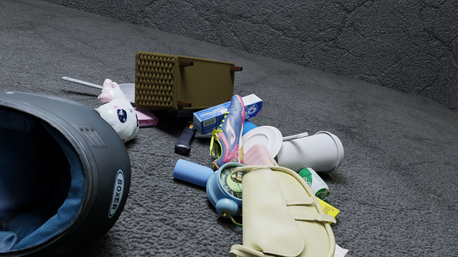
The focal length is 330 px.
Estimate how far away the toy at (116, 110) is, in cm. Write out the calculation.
Opposite edges: (102, 86), (136, 135)
Physical size across the view ≈ 16.2 cm
Size in pixels = sqrt((136 - 102)^2 + (135 - 86)^2) = 60 px
Distance = focal length * physical size / size in pixels = 330 * 16.2 / 60 = 89.1 cm
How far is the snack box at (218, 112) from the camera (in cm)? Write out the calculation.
Opposite edges: (194, 125), (262, 102)
Physical size across the view ≈ 22.5 cm
Size in pixels = sqrt((262 - 194)^2 + (125 - 102)^2) = 72 px
Distance = focal length * physical size / size in pixels = 330 * 22.5 / 72 = 103.1 cm
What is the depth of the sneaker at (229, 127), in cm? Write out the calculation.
Opposite edges: (233, 95), (231, 162)
Physical size across the view ≈ 18.6 cm
Size in pixels = sqrt((233 - 231)^2 + (162 - 95)^2) = 67 px
Distance = focal length * physical size / size in pixels = 330 * 18.6 / 67 = 91.6 cm
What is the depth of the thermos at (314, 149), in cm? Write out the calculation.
Opposite edges: (277, 154), (344, 155)
Physical size across the view ≈ 19.9 cm
Size in pixels = sqrt((344 - 277)^2 + (155 - 154)^2) = 67 px
Distance = focal length * physical size / size in pixels = 330 * 19.9 / 67 = 98.0 cm
